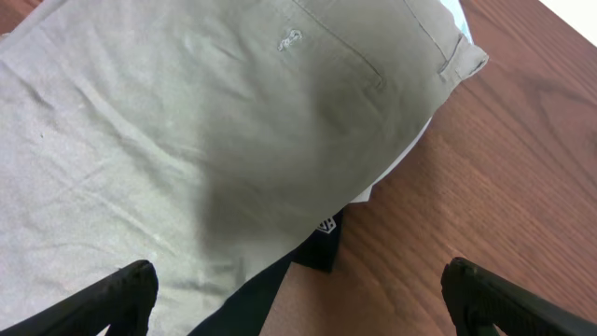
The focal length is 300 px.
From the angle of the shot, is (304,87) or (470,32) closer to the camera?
(304,87)

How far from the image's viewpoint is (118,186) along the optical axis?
0.523 ft

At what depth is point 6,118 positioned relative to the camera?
0.545 ft

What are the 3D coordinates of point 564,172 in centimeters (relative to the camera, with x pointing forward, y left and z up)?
(28.1, -24.7, -0.3)

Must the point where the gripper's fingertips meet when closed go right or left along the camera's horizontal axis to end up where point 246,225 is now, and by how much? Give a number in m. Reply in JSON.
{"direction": "left", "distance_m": 0.031}

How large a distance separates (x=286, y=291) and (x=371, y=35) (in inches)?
7.89

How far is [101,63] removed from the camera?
0.175 metres

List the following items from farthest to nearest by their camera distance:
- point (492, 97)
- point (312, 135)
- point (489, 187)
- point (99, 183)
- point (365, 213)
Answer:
point (492, 97) > point (489, 187) > point (365, 213) > point (312, 135) > point (99, 183)

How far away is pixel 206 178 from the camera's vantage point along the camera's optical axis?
168mm

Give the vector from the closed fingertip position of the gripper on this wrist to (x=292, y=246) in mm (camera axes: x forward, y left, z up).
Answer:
(104, 5, -18)

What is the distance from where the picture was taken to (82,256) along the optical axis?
0.502 ft

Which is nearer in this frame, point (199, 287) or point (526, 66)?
point (199, 287)

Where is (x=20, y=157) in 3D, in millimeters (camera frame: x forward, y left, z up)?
(162, 152, 6)

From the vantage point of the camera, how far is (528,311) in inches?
2.44

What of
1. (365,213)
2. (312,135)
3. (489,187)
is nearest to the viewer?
(312,135)

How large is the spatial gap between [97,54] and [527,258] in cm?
35.3

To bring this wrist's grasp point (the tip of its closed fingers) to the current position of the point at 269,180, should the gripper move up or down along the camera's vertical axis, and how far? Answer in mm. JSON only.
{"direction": "up", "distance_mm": 27}

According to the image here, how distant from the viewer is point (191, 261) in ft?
0.536

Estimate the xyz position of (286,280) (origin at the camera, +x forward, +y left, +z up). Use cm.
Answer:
(21.6, 1.0, -8.0)

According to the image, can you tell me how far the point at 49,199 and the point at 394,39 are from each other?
9.80 inches

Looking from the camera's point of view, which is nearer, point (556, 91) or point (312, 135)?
point (312, 135)

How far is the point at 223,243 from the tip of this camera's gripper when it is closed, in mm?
86

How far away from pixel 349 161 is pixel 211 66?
107 mm

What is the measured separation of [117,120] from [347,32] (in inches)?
6.52

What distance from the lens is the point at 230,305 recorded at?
0.198 metres

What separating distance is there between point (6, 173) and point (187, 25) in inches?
5.03

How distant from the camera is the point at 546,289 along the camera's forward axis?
25.3cm
